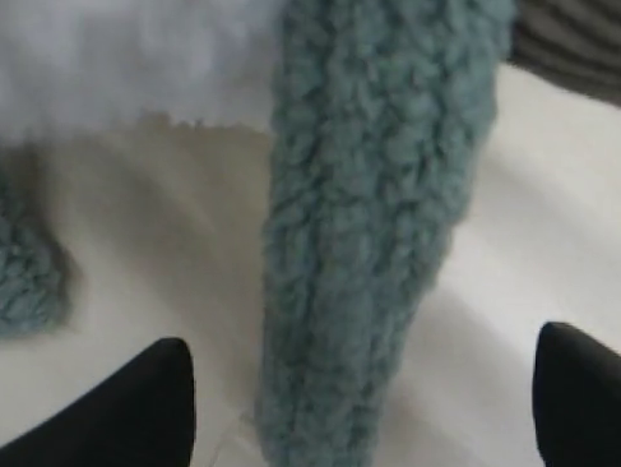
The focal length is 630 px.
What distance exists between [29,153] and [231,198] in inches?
2.37

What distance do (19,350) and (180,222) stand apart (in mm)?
58

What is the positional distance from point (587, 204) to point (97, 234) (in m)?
0.14

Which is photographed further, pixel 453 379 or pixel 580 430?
pixel 453 379

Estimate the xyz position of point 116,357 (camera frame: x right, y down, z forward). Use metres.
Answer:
(-0.055, 0.036, 0.184)

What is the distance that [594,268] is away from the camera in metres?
0.18

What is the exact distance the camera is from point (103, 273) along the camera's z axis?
18.6cm

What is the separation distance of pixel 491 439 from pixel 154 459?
0.366 feet

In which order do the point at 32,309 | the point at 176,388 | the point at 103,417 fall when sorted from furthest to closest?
the point at 32,309 → the point at 176,388 → the point at 103,417

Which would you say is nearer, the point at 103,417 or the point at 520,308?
the point at 103,417

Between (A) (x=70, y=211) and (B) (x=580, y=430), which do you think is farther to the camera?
(A) (x=70, y=211)

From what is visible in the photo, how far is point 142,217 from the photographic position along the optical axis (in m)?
0.19

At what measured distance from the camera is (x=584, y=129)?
0.608ft

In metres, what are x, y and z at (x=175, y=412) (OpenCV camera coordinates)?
(-0.023, 0.031, 0.110)

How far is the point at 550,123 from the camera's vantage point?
18.6 cm

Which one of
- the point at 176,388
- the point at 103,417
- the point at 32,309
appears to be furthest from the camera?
the point at 32,309

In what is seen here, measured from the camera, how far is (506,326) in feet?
0.60

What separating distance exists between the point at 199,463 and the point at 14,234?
0.08 metres

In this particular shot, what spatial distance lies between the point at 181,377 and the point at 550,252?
0.387 feet

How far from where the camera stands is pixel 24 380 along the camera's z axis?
0.603 feet

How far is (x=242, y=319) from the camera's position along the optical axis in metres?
0.18

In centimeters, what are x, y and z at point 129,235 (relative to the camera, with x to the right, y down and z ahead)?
(-5.3, 0.1, 18.6)

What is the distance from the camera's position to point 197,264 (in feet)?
0.61
